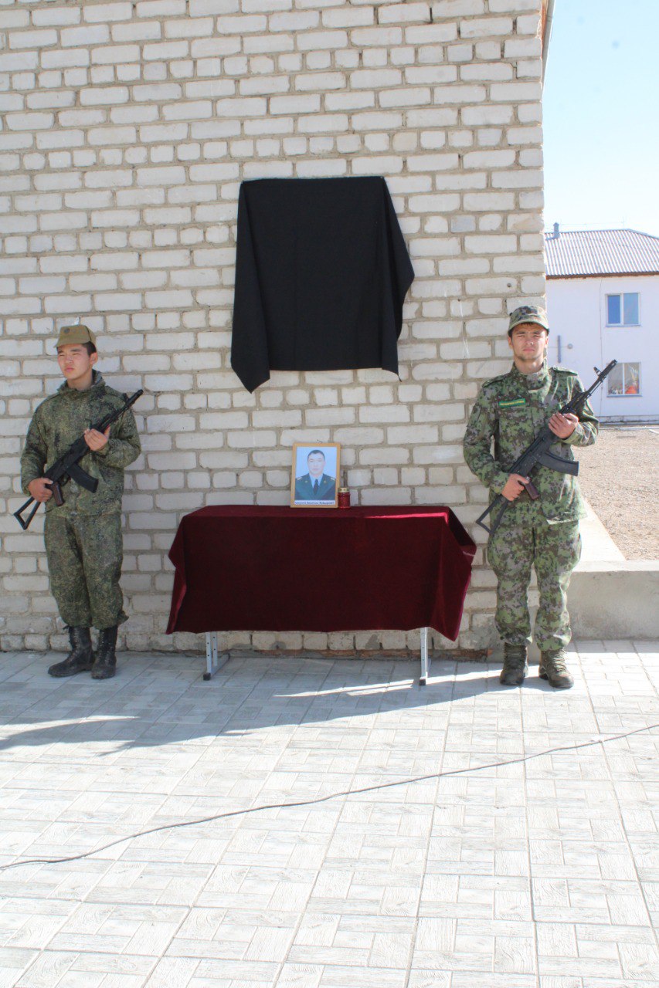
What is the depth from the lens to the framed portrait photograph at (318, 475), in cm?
550.4
